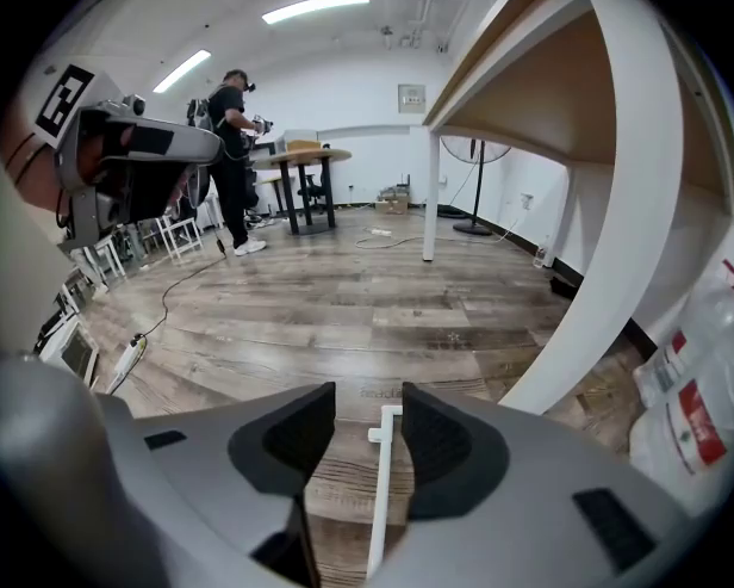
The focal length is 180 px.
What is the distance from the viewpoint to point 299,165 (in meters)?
1.66

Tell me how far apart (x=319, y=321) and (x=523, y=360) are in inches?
25.95

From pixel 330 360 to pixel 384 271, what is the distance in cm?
55.7

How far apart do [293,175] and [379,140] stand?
1.64 metres

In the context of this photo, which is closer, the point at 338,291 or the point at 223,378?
the point at 223,378

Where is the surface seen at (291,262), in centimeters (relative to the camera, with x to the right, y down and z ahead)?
(-46.9, -19.2, 106.7)

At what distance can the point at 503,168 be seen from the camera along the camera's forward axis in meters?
1.28

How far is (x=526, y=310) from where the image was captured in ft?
1.92

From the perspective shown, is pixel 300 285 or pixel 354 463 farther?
pixel 300 285

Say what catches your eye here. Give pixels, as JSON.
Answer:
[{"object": "handle", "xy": [381, 488]}]

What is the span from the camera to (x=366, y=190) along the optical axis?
117.85 inches

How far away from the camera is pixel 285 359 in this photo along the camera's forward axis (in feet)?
1.56

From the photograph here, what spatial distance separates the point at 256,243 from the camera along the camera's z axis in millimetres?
1355

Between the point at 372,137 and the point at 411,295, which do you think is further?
the point at 372,137

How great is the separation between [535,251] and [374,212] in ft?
6.92

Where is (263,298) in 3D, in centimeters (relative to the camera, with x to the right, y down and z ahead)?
(-46.2, 2.1, 74.9)

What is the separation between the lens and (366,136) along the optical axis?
8.064 feet

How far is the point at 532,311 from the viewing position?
0.57m
